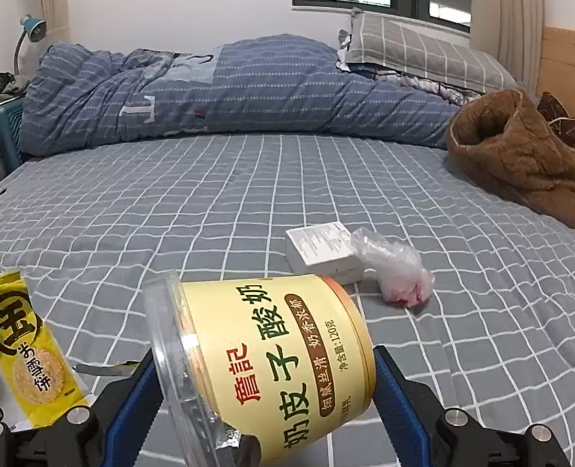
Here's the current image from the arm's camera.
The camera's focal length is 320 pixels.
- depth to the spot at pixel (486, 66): 0.871 metres.
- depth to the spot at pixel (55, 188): 0.633 metres.
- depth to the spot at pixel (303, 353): 0.090 metres.
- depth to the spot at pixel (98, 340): 0.267 metres.
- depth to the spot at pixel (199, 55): 0.932 metres.
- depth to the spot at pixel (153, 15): 1.026 metres.
